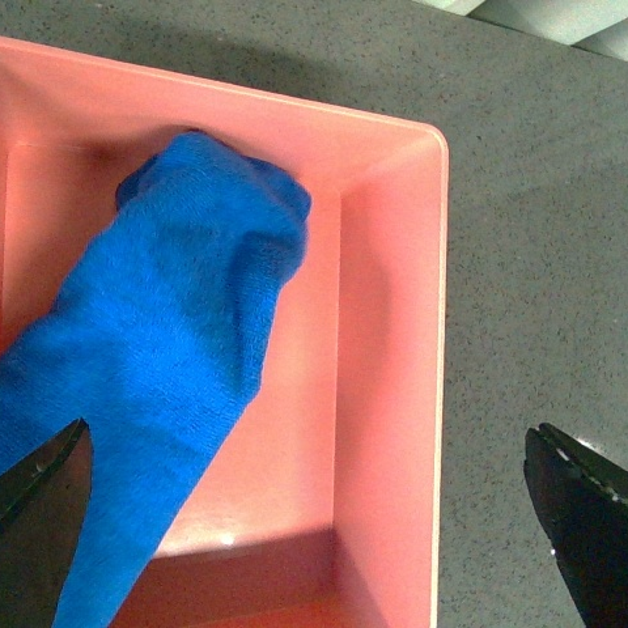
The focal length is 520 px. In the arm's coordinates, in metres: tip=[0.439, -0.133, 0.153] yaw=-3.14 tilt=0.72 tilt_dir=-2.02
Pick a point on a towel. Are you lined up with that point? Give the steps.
Towel: pixel (166, 355)
Going straight down, the gripper lands at: (148, 398)
Error right in the image: about 0.007 m
Error up in the image: about 0.021 m
Image right, in the arm's axes = (cos(yaw), sin(yaw)) = (cos(-3.14), sin(-3.14)) = (-1.000, -0.002)
Image up, in the arm's axes = (-sin(yaw), cos(yaw)) = (0.002, -1.000)
Move = error right * image right + error up * image up = 0.007 * (-1.000, -0.002) + 0.021 * (0.002, -1.000) = (-0.007, -0.021) m
Target = tip + move = (0.439, -0.133) + (-0.007, -0.021) = (0.432, -0.154) m
Distance to move = sqrt((-0.007)^2 + (-0.021)^2) = 0.022 m
Lined up (within 0.02 m)? 0.022 >= 0.02, so no
